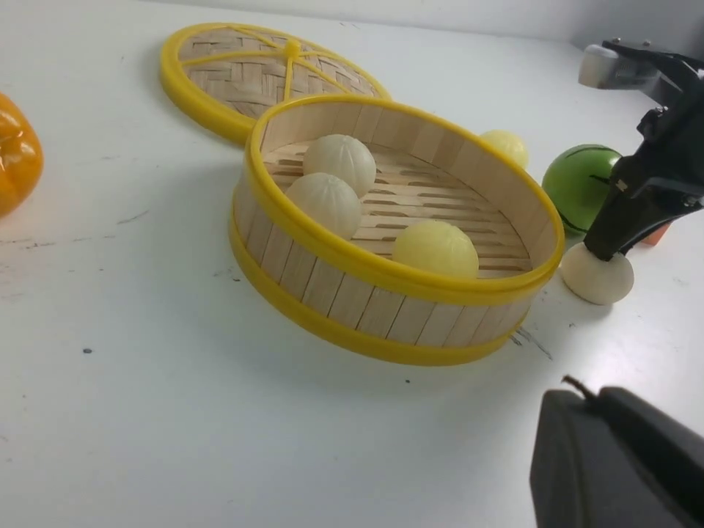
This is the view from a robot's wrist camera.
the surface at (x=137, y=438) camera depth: 12.1 inches
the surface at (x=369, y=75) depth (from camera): 26.8 inches
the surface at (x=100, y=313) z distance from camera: 14.0 inches
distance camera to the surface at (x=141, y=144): 19.3 inches
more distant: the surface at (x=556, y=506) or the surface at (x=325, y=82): the surface at (x=325, y=82)
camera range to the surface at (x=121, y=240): 15.9 inches
